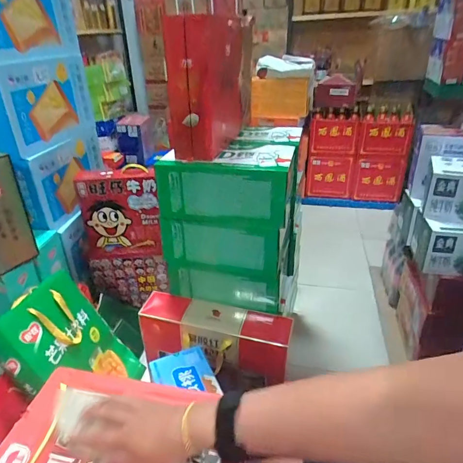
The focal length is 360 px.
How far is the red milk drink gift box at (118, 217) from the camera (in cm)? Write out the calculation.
Endpoints: (127, 164), (127, 257)
True size ≈ 32.0 cm
Size in pixels = 257 - 164 = 93 px
Distance = focal length × true size / size in pixels = 360 × 32.0 / 93 = 123.9 cm
